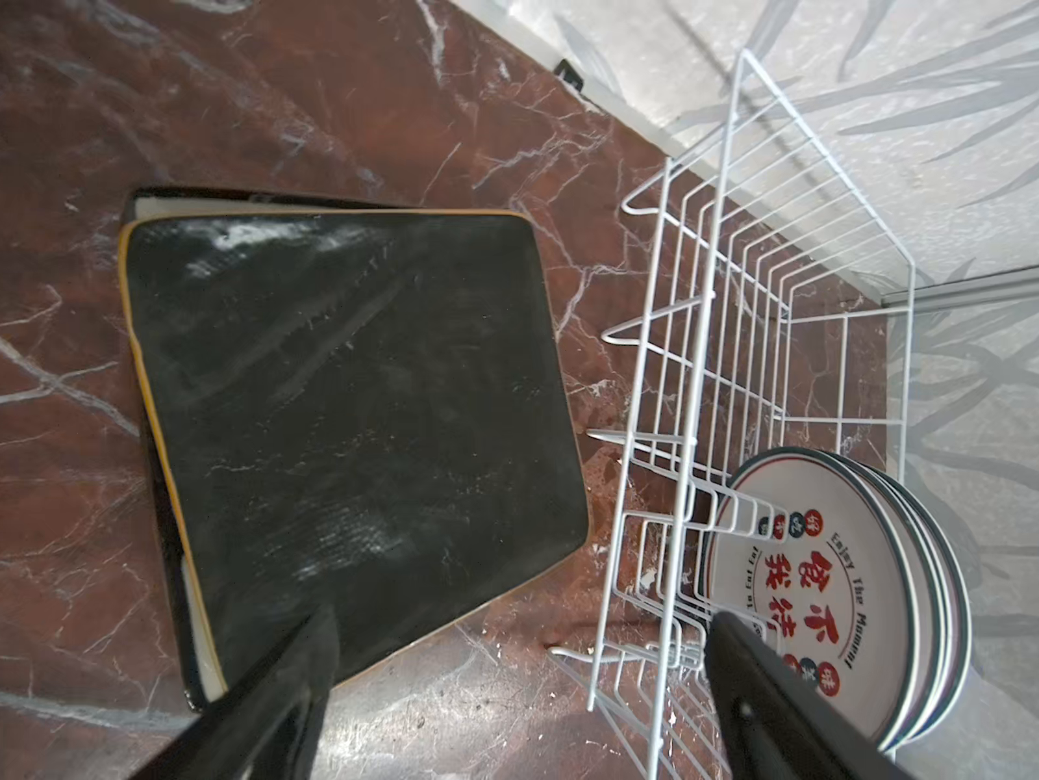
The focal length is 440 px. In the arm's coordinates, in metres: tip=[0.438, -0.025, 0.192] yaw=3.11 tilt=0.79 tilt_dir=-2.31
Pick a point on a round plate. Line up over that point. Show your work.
Round plate: at (828, 580)
Going straight down, the gripper lands at: (355, 530)
Gap right in the picture ≈ 0.299 m
Gap up in the picture ≈ -0.052 m
Picture right, in the arm's axes = (cos(yaw), sin(yaw)) = (cos(3.11), sin(3.11)) = (-1.000, 0.032)
Picture up, in the arm's axes = (-sin(yaw), cos(yaw)) = (-0.032, -1.000)
Move = gap right × picture right + gap up × picture up = 0.299 × (-1.000, 0.032) + (-0.052) × (-0.032, -1.000) = (-0.297, 0.062) m
New position = tip + move = (0.438, -0.025) + (-0.297, 0.062) = (0.141, 0.037) m
Distance to move = √((-0.297)² + 0.062²) = 0.303 m
Lined up before moving (within 0.02 m)? 0.303 ≥ 0.02, so no
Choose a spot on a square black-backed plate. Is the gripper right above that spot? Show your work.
Square black-backed plate: at (347, 355)
Going straight down, the gripper lands at: (355, 530)
Gap right in the picture ≈ -0.008 m
Gap up in the picture ≈ 0.077 m
Picture right, in the arm's axes = (cos(yaw), sin(yaw)) = (cos(3.11), sin(3.11)) = (-1.000, 0.032)
Picture up, in the arm's axes = (-sin(yaw), cos(yaw)) = (-0.032, -1.000)
Move = gap right × picture right + gap up × picture up = -0.008 × (-1.000, 0.032) + 0.077 × (-0.032, -1.000) = (0.006, -0.077) m
New position = tip + move = (0.438, -0.025) + (0.006, -0.077) = (0.444, -0.102) m
Distance to move = √(0.006² + (-0.077)²) = 0.077 m
Lined up (within 0.02 m)? 0.077 ≥ 0.02, so no
